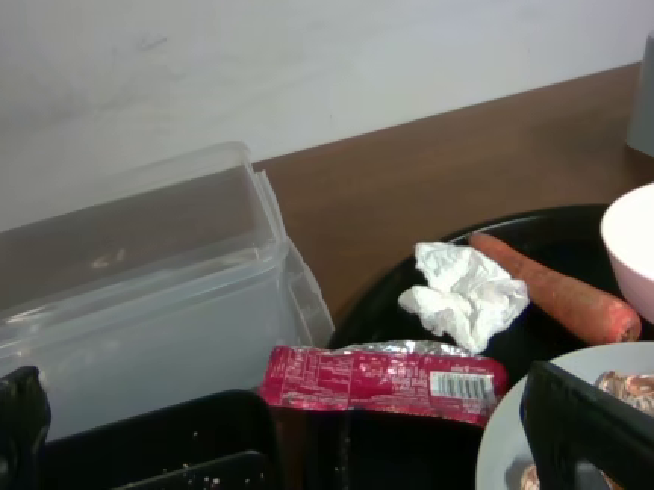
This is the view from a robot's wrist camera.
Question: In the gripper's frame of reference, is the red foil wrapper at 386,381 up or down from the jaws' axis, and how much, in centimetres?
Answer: 12.5cm down.

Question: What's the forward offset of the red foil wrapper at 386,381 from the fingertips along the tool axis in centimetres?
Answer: 13.0cm.

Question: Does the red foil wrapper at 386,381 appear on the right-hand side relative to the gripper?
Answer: Yes.

